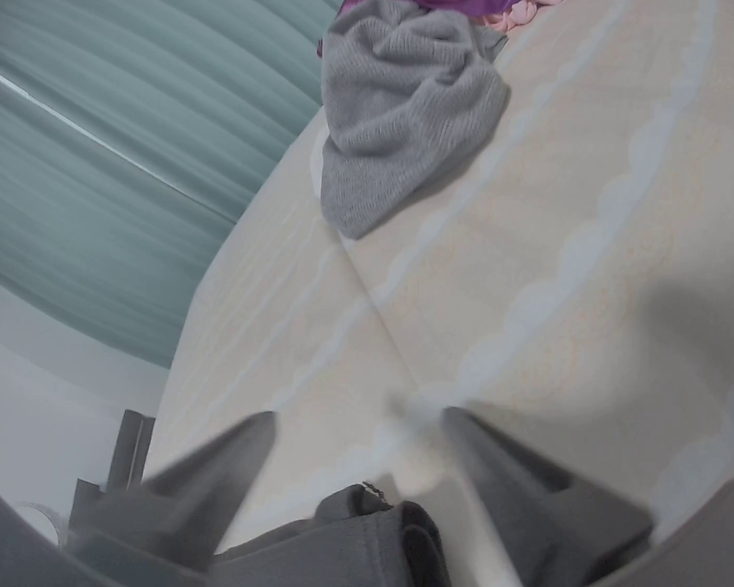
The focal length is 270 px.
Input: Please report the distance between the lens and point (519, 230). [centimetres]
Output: around 11 cm
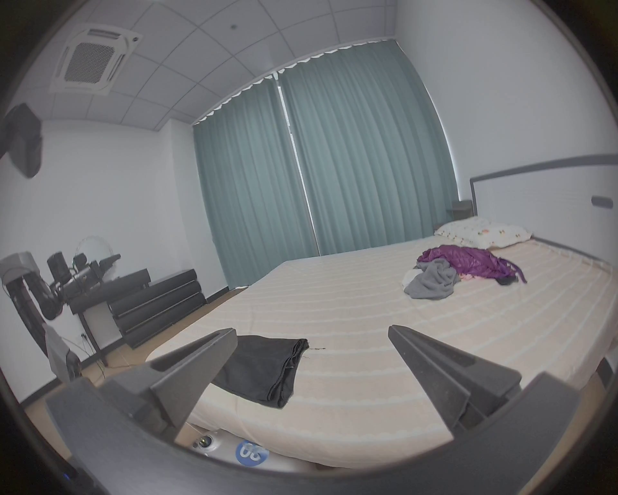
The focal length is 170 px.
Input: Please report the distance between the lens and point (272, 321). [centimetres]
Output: around 65 cm
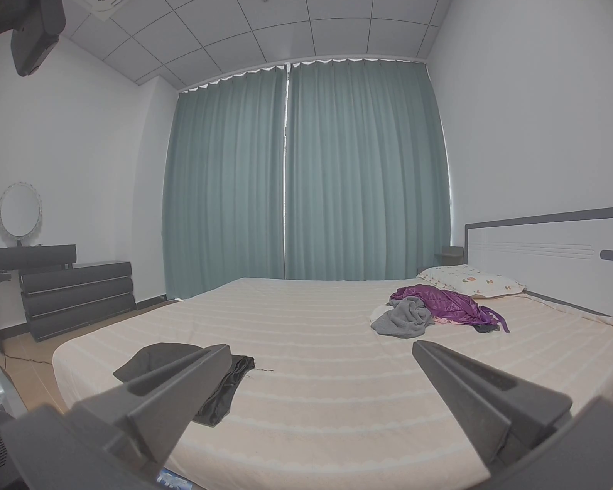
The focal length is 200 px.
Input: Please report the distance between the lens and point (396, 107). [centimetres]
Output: around 175 cm
